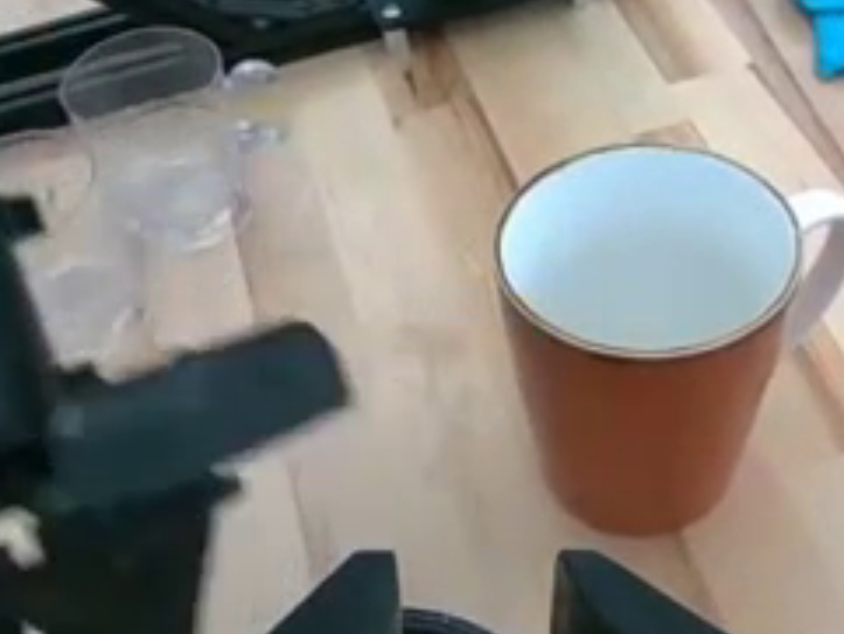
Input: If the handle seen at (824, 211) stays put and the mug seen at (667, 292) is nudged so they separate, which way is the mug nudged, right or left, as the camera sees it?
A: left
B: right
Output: A: left
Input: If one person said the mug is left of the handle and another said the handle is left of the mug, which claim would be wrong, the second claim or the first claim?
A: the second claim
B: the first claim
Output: A: the second claim
